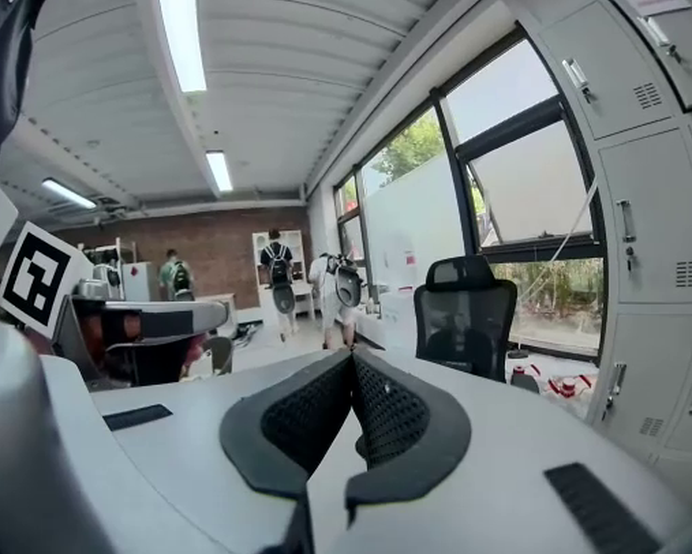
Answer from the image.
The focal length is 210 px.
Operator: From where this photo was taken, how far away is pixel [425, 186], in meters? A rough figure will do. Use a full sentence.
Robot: Pixel [425, 186] sits 1.78 meters from the camera.
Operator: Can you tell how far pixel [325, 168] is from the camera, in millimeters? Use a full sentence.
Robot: The camera sees pixel [325, 168] at a depth of 3108 millimeters.
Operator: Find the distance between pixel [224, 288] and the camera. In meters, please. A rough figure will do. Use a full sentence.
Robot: Pixel [224, 288] has a depth from the camera of 4.03 meters.
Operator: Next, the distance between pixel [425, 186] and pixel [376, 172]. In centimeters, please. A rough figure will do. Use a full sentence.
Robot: The 3D distance between pixel [425, 186] and pixel [376, 172] comes to 100 centimeters.
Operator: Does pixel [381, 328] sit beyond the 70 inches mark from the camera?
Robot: Yep.
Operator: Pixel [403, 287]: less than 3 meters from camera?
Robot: Yep.
